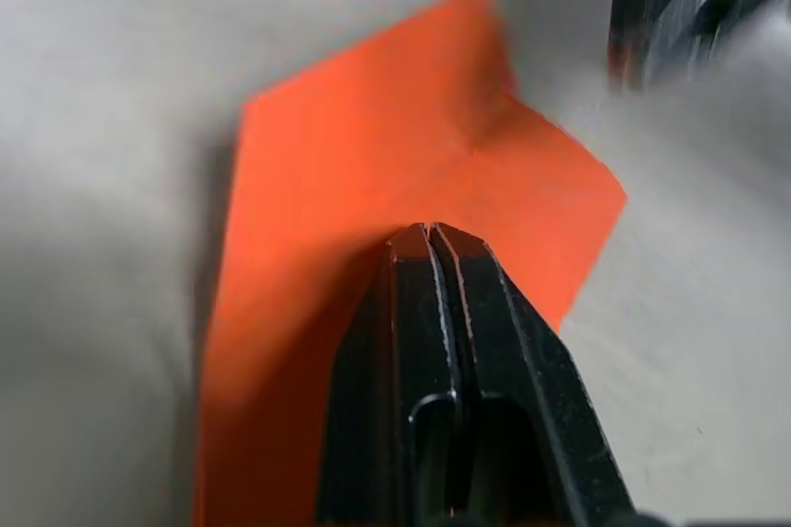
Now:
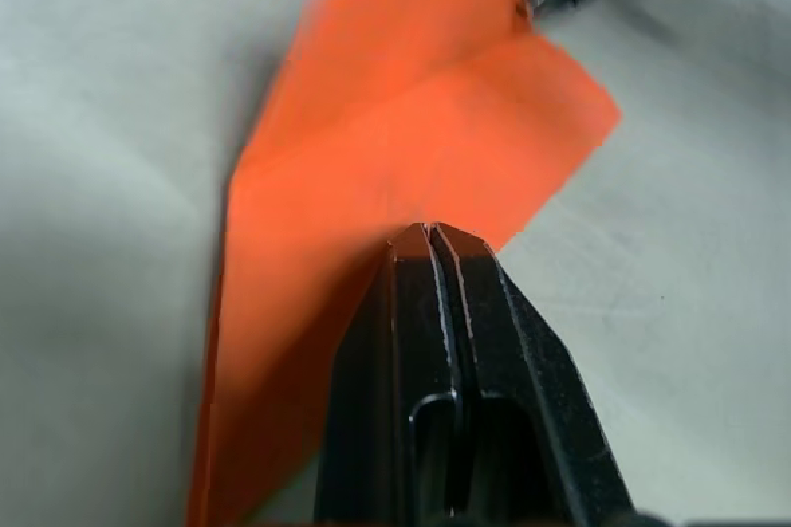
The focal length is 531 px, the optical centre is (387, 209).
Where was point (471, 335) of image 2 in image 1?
on the gripper
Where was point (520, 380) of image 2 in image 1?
on the gripper
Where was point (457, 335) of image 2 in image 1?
on the gripper
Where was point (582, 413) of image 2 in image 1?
on the gripper
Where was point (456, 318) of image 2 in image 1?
on the gripper
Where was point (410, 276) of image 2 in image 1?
on the gripper
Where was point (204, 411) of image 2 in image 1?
moved
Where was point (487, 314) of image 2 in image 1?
on the gripper
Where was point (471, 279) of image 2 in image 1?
on the gripper
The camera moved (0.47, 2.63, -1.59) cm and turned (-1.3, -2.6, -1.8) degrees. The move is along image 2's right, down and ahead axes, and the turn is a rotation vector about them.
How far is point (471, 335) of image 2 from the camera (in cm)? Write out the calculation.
In image 1: it moves with the camera, so can't triangulate
Estimated depth ~ 6.4 cm
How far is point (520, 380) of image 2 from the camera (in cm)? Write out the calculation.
In image 1: it moves with the camera, so can't triangulate
Estimated depth ~ 6.0 cm
